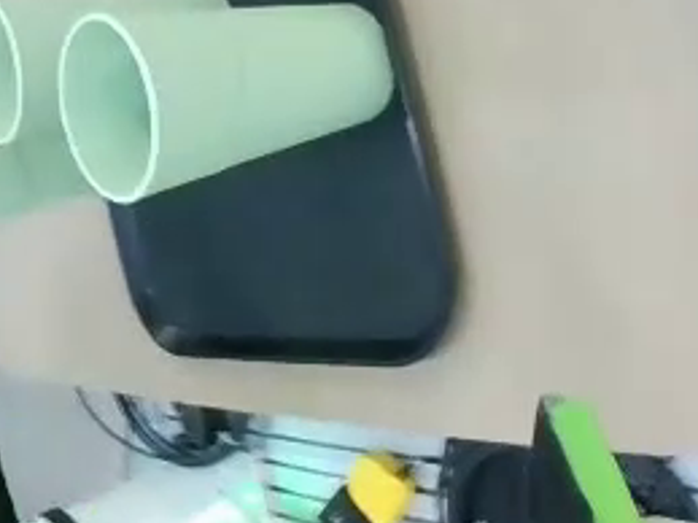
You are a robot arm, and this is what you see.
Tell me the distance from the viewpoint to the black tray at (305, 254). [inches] 23.5 inches
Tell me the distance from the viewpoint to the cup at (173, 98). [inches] 16.3 inches
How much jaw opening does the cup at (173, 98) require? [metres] 0.073 metres
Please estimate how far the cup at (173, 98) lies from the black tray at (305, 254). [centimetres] 21.2 centimetres
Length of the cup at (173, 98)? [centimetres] 17.0 centimetres
